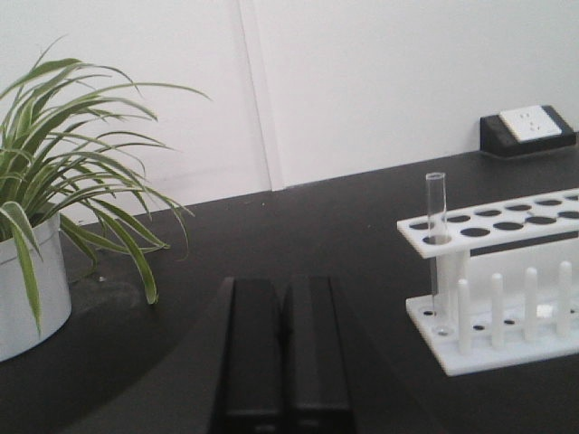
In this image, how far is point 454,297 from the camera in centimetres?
39.8

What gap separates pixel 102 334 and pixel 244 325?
46.0 centimetres

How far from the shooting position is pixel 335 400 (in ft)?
0.239

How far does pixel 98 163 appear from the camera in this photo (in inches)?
22.54

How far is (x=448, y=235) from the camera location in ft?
1.269

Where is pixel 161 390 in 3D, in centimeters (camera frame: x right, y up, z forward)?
(-2.0, -3.1, 7.3)

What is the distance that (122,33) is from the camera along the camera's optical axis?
803mm

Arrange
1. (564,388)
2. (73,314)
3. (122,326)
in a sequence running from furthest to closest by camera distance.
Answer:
(73,314) → (122,326) → (564,388)

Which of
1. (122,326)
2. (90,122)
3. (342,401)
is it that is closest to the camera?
(342,401)

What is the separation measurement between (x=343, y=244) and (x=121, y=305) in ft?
0.989

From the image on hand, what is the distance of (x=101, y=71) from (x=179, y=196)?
27.4 cm

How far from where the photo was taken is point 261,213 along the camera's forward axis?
79.4cm

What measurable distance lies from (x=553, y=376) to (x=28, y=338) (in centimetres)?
50.4

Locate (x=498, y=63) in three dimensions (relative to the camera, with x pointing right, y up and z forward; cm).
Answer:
(43.2, 27.3, 89.9)

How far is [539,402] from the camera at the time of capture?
321mm

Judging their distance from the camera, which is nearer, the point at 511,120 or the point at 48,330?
the point at 48,330

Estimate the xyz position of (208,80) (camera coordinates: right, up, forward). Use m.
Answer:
(-0.140, 0.228, 0.845)

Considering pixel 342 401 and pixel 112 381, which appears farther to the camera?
pixel 112 381

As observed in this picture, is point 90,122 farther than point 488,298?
Yes

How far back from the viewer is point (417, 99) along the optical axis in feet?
2.962

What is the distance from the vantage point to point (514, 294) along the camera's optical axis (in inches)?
15.65

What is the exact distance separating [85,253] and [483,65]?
0.827 metres

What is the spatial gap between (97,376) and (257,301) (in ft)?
1.288
